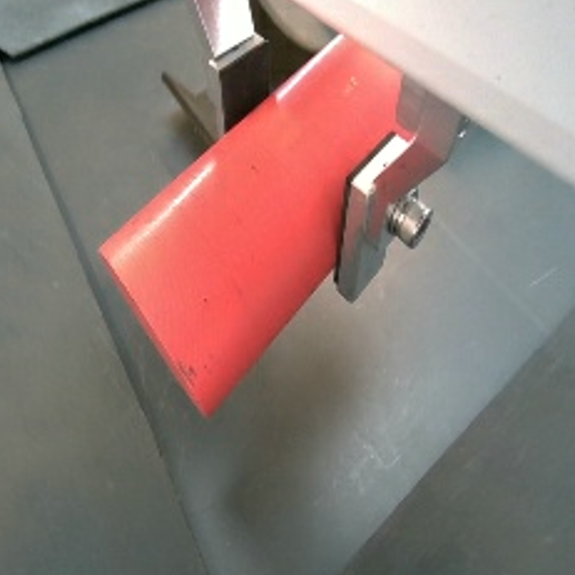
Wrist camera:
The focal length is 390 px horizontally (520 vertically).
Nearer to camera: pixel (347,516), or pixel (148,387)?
Pixel (347,516)
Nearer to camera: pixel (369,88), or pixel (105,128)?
Pixel (369,88)
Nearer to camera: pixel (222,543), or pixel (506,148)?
Pixel (222,543)
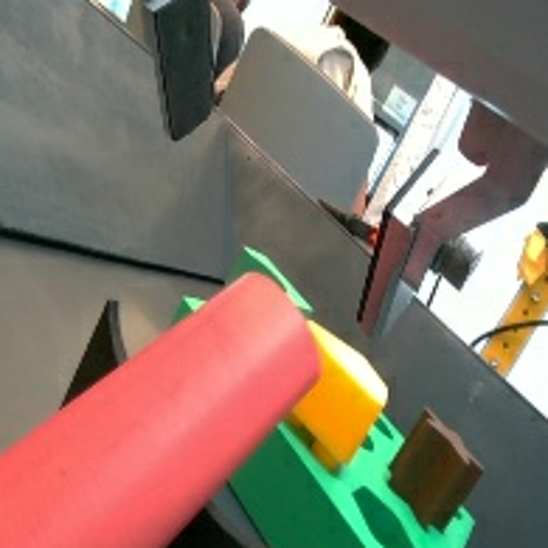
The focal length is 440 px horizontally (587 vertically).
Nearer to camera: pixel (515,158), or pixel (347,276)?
Pixel (515,158)
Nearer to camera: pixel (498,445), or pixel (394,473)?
Pixel (394,473)
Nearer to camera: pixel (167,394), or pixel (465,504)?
Pixel (167,394)
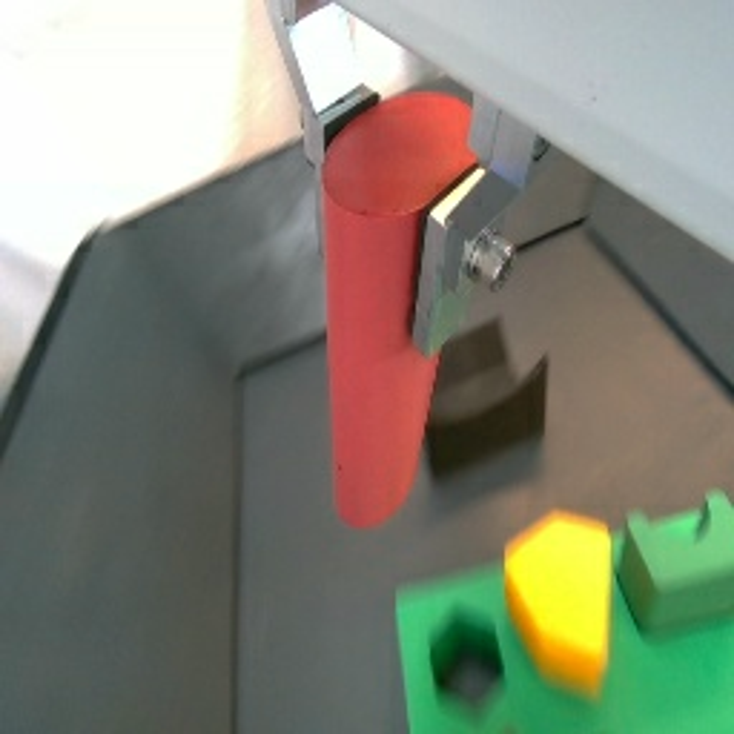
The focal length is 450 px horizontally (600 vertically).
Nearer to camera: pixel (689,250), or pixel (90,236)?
Pixel (689,250)
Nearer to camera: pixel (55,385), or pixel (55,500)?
Pixel (55,500)
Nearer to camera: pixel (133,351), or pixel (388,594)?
Pixel (388,594)
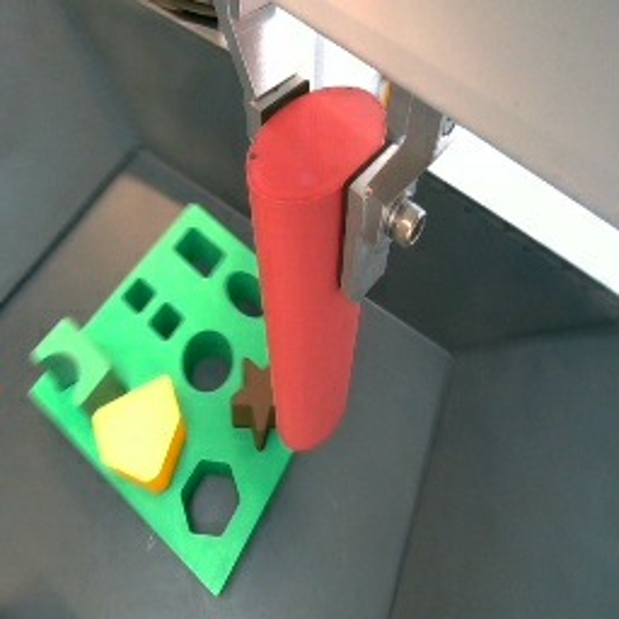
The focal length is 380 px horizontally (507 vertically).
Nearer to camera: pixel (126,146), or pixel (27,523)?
Pixel (27,523)
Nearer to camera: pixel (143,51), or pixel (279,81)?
Pixel (279,81)
